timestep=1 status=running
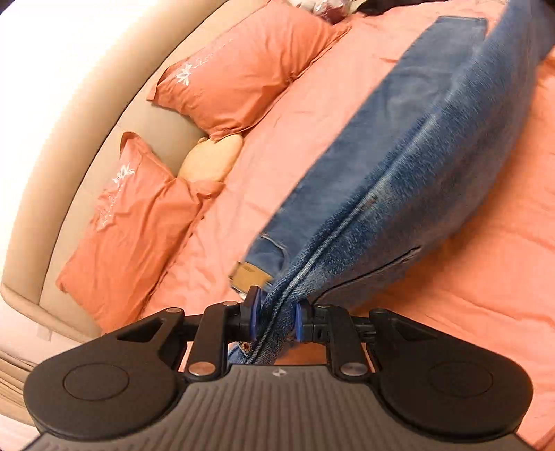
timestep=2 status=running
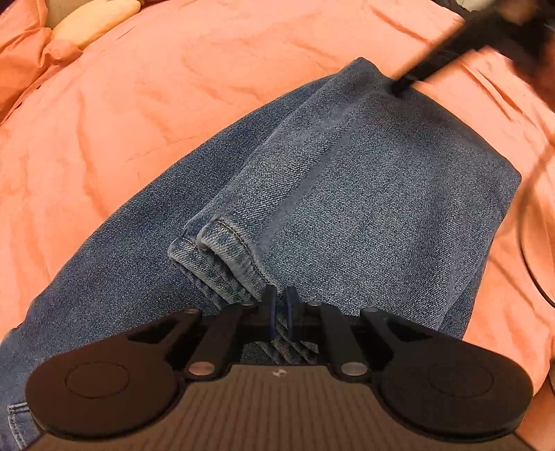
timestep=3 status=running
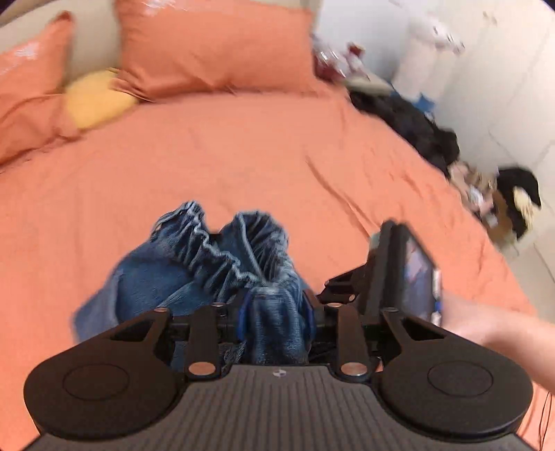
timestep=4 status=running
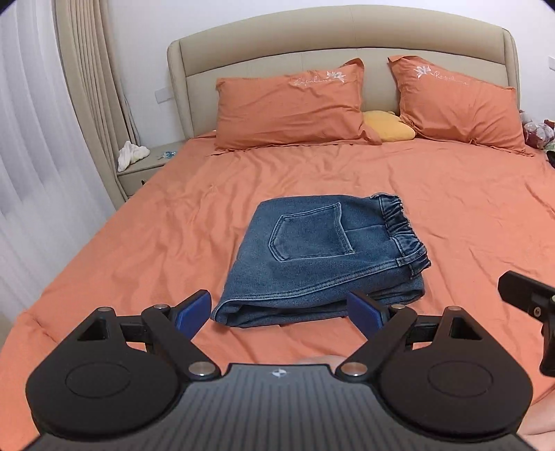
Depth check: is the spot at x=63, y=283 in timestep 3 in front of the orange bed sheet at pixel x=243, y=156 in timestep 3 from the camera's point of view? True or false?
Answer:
true
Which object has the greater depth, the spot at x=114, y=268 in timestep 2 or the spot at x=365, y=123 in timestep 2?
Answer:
Looking at the spot at x=114, y=268 in timestep 2 and the spot at x=365, y=123 in timestep 2, the one further back is the spot at x=365, y=123 in timestep 2.
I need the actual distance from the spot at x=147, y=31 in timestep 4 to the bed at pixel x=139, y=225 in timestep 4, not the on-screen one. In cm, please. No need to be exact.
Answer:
The distance separating the spot at x=147, y=31 in timestep 4 and the bed at pixel x=139, y=225 in timestep 4 is roughly 121 cm.
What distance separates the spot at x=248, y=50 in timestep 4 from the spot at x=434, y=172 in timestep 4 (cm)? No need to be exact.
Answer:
The distance from the spot at x=248, y=50 in timestep 4 to the spot at x=434, y=172 in timestep 4 is 100 cm.
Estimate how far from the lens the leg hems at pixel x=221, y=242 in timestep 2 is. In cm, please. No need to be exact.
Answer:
The leg hems at pixel x=221, y=242 in timestep 2 has a depth from the camera of 13 cm.
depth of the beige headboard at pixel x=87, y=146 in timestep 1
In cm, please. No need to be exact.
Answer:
The camera is separated from the beige headboard at pixel x=87, y=146 in timestep 1 by 70 cm.
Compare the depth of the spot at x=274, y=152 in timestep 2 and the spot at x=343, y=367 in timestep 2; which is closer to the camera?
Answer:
Measured from the camera, the closer of the spot at x=274, y=152 in timestep 2 and the spot at x=343, y=367 in timestep 2 is the spot at x=343, y=367 in timestep 2.
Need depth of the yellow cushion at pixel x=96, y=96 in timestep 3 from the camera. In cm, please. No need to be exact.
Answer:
The distance between the camera and the yellow cushion at pixel x=96, y=96 in timestep 3 comes out to 46 cm.
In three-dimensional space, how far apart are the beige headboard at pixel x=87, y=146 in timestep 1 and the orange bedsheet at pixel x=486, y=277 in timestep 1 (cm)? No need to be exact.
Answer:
The beige headboard at pixel x=87, y=146 in timestep 1 and the orange bedsheet at pixel x=486, y=277 in timestep 1 sit about 111 cm from each other.
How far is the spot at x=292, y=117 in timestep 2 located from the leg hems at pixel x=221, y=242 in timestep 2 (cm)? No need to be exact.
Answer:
The distance separating the spot at x=292, y=117 in timestep 2 and the leg hems at pixel x=221, y=242 in timestep 2 is roughly 11 cm.
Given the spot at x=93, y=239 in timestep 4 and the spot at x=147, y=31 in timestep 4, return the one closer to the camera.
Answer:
Between the spot at x=93, y=239 in timestep 4 and the spot at x=147, y=31 in timestep 4, the lens is nearest to the spot at x=93, y=239 in timestep 4.
